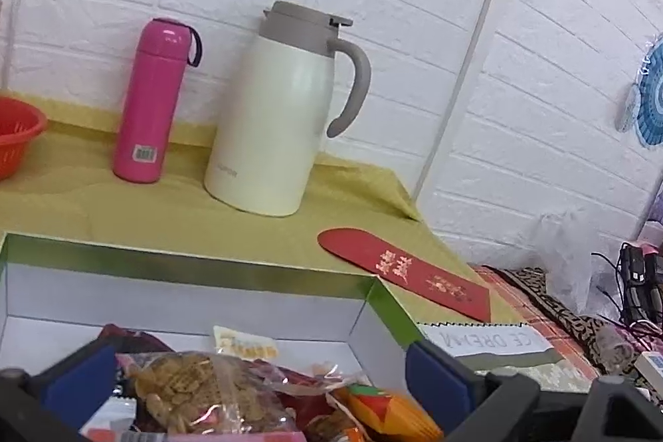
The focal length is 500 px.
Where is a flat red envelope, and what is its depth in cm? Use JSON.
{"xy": [403, 272], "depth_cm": 57.6}
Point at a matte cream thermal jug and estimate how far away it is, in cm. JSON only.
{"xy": [277, 115], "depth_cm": 57.3}
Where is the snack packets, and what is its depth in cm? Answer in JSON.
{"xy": [224, 402], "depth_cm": 23.4}
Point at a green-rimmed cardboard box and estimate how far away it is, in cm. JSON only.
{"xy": [190, 258], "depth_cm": 32.7}
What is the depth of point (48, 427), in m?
0.072
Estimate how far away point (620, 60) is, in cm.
84.4
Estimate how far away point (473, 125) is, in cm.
80.2
